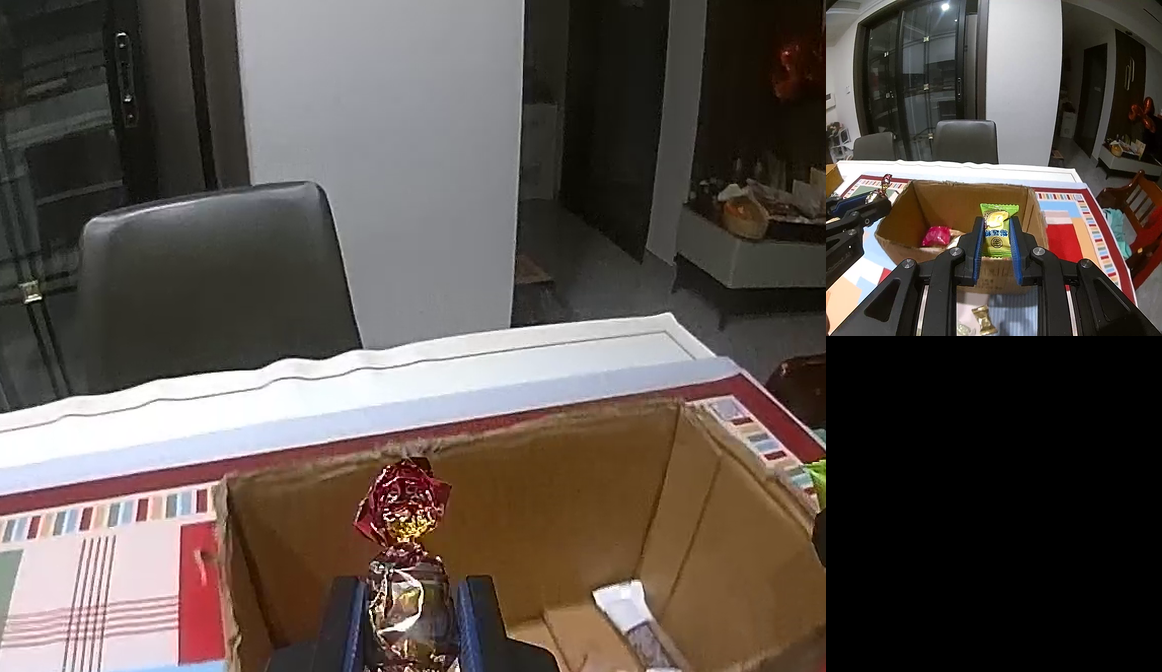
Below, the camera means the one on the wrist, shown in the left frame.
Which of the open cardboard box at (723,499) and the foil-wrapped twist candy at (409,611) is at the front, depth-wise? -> the foil-wrapped twist candy
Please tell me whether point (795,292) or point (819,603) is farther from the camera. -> point (795,292)
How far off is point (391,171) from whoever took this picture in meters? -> 1.3 meters
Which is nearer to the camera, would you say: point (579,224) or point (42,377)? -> point (42,377)
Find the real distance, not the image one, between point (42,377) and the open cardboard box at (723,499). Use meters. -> 1.6 meters
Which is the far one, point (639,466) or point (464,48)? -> point (464,48)
